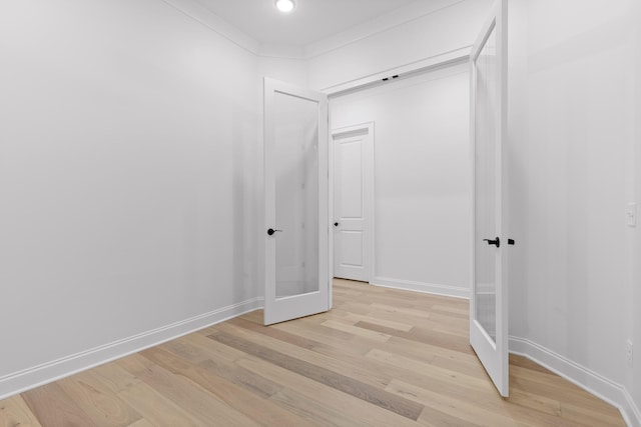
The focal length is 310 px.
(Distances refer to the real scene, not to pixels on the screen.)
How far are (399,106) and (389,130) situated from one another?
340 millimetres

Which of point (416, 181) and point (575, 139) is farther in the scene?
point (416, 181)

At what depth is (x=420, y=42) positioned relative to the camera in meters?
3.21

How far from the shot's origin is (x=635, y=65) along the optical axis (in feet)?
5.04

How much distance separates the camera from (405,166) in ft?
13.7

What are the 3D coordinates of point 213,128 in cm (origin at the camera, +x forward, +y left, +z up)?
(302, 105, 84)

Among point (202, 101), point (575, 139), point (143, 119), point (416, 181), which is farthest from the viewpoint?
point (416, 181)

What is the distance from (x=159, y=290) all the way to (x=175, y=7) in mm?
2476

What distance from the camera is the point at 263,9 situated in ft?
9.95

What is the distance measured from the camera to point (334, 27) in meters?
3.45

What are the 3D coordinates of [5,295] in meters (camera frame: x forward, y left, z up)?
(1.82, 1.87, -0.49)

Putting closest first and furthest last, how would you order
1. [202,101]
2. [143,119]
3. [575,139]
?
[575,139]
[143,119]
[202,101]

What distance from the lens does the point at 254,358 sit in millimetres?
2275

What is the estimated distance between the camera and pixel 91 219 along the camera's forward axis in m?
2.17

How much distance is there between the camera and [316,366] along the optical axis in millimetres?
2143

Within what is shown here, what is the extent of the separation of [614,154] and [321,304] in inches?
103

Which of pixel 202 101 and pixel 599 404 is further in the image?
pixel 202 101

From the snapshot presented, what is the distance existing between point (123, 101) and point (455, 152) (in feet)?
11.4

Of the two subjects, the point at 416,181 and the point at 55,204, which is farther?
the point at 416,181

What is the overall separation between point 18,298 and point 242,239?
179 cm

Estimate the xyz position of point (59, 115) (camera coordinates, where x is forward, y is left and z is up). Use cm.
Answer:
(203, 173, 65)

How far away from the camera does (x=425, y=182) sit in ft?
13.2

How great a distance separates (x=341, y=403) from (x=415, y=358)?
776 mm
